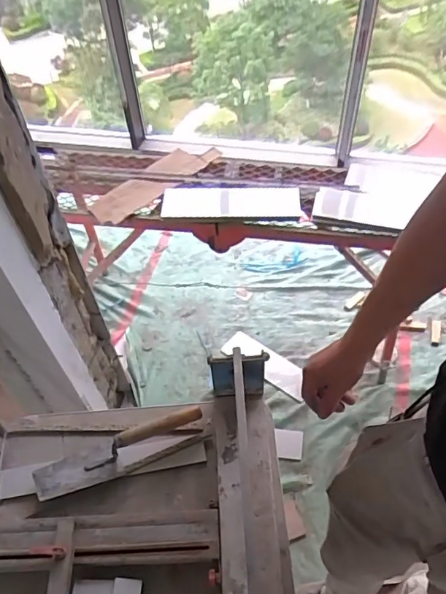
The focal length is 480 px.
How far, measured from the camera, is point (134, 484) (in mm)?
835

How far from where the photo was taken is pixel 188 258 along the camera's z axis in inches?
92.70

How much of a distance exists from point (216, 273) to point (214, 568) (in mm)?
1647

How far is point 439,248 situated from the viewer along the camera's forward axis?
590mm

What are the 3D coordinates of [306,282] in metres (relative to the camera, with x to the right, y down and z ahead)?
(0.375, -0.007, 2.209)

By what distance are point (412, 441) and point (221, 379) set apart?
1.231 feet

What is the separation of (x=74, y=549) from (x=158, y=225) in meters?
0.997

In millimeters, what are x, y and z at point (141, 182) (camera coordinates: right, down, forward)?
(-257, -313, 1672)

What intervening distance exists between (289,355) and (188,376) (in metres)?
0.415

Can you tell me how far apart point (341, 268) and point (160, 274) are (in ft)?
2.721

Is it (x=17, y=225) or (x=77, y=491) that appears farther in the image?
(x=17, y=225)

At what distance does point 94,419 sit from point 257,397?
33.2cm

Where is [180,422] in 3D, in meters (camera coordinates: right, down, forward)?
(-0.079, 0.256, 0.875)

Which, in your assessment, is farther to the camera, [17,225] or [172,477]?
[17,225]

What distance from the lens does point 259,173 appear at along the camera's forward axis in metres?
1.686

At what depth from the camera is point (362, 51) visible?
2513 mm

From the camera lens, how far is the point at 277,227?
1.500m

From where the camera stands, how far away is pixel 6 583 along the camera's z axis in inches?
28.42

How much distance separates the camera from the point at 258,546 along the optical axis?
720mm

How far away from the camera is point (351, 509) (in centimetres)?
71.1
